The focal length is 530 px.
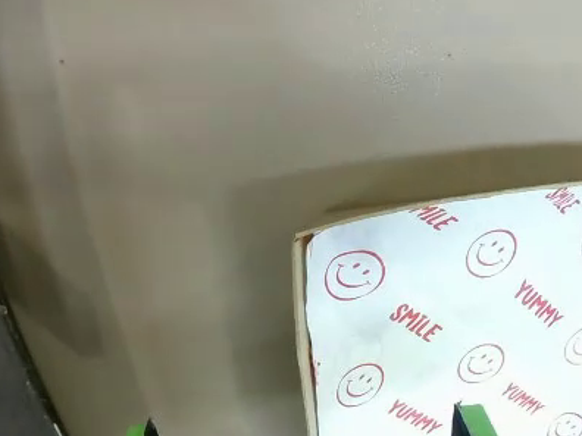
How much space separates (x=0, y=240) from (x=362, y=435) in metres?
0.143

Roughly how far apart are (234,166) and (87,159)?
4.2 centimetres

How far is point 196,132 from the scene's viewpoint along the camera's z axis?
144 millimetres

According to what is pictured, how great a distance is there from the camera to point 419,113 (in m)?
0.148

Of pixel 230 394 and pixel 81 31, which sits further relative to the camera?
pixel 230 394

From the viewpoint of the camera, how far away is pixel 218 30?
0.443 ft

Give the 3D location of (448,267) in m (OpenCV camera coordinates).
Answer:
(0.050, 0.015, 0.162)

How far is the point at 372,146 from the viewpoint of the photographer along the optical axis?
0.150 metres

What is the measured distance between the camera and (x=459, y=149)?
6.01 inches

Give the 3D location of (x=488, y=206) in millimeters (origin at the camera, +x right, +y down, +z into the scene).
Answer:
(60, -4, 154)

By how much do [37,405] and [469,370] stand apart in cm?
15.5

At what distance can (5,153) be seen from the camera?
13.9cm

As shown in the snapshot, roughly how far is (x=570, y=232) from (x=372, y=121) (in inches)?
3.09

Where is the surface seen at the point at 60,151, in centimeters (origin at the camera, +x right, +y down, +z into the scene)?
(-6.5, -1.9, 14.1)

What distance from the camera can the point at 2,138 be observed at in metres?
0.137

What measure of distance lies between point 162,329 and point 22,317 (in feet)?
0.155

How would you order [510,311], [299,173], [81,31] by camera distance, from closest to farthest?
[81,31] < [299,173] < [510,311]

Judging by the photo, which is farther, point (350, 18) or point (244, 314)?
point (244, 314)

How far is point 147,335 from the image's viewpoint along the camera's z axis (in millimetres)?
164

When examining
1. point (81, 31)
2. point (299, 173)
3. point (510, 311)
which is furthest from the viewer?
point (510, 311)

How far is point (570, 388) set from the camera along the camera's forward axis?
18.8 centimetres

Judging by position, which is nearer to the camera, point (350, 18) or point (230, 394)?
point (350, 18)

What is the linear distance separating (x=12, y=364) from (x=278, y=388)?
0.301 ft
